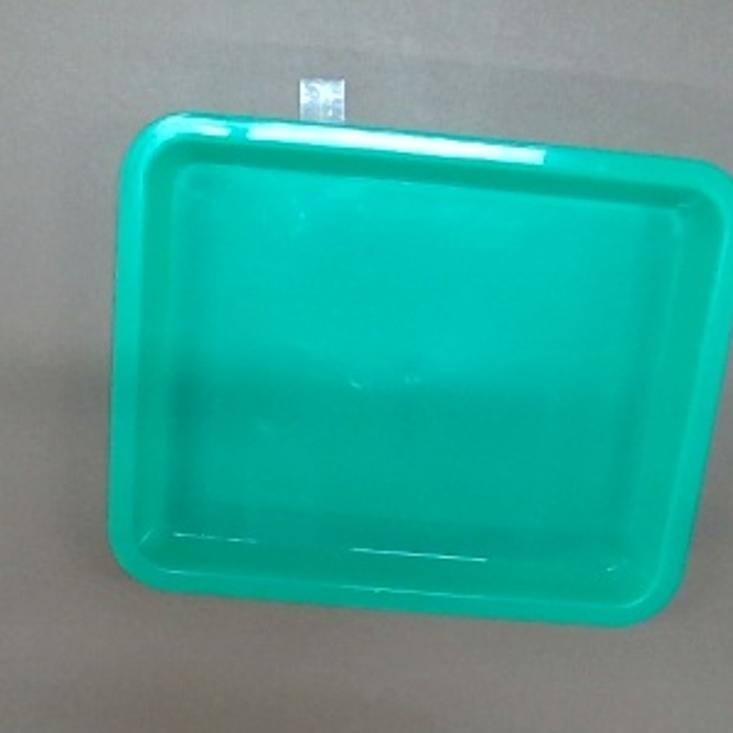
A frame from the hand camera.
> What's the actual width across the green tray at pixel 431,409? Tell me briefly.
Just about 33 cm.
